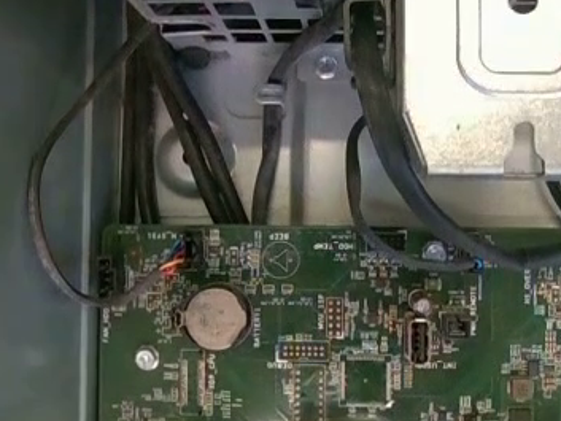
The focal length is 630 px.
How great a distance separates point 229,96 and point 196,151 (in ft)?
0.082

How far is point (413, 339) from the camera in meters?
0.195

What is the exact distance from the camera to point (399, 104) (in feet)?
0.424

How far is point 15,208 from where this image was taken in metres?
0.170

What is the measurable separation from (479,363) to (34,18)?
0.549ft

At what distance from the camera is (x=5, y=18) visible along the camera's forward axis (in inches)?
6.46

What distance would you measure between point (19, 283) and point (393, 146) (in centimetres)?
10.4

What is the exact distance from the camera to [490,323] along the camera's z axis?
0.656 ft

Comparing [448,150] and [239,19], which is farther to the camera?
[239,19]

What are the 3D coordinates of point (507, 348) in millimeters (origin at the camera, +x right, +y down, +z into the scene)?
(74, 45, 199)

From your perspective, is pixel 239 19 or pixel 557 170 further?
pixel 239 19

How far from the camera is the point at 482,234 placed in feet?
0.661

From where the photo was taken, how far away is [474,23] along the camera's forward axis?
0.124 meters

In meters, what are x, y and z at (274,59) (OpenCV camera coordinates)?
(-0.002, -0.054, 0.228)

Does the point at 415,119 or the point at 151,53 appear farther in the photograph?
the point at 151,53

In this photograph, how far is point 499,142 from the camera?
123 millimetres

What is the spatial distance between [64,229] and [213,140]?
5.8 cm
